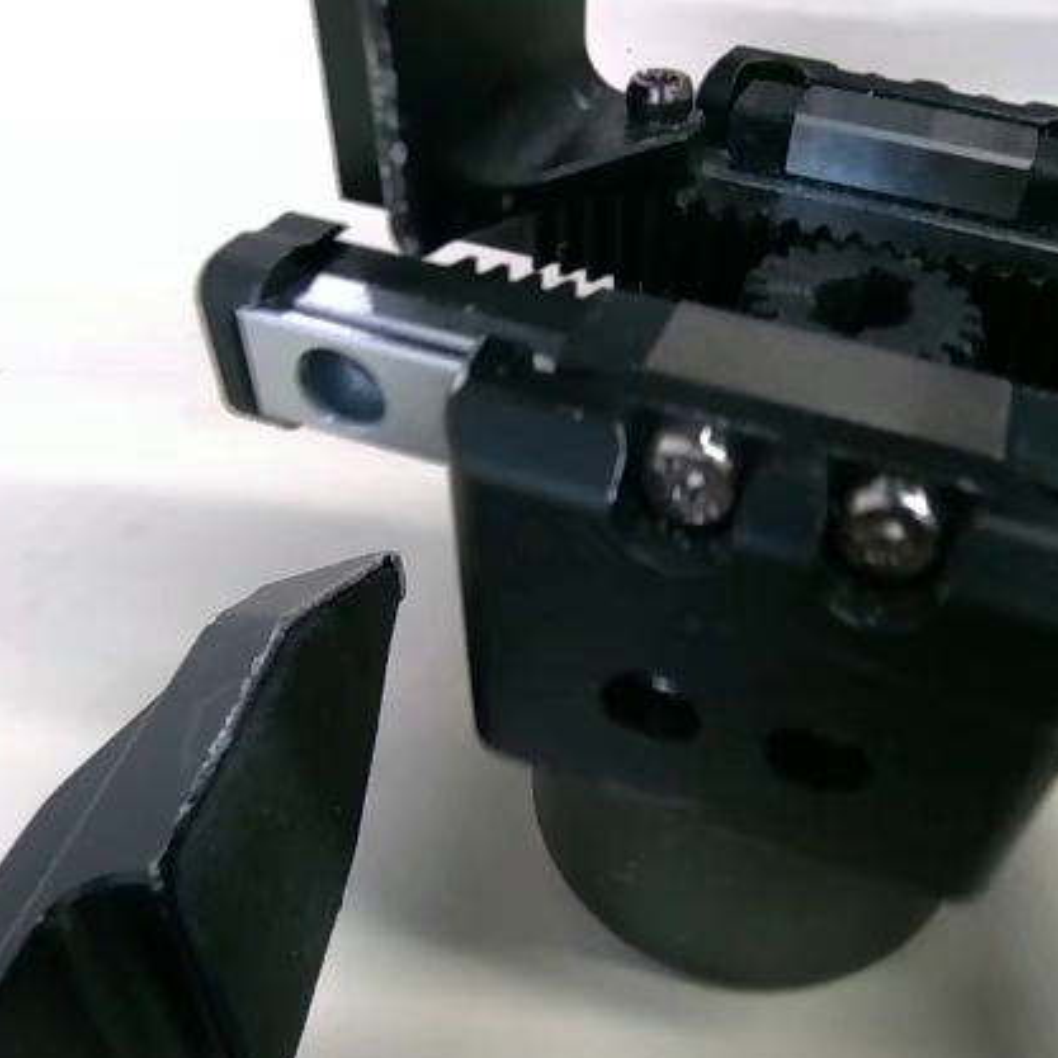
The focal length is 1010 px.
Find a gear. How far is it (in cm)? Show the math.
Pixel: (881, 298)
Opposite edges: (757, 266), (981, 324)
Size in pixels = √((981 - 757)² + (324 - 266)²) = 231 px
Physical size ≈ 1.6 cm
Depth = focal length · physical size / size in pixels = 1010 · 1.6 / 231 = 7.0 cm
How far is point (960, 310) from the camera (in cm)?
6.7
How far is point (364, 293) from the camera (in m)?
0.064
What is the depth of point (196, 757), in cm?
6.3
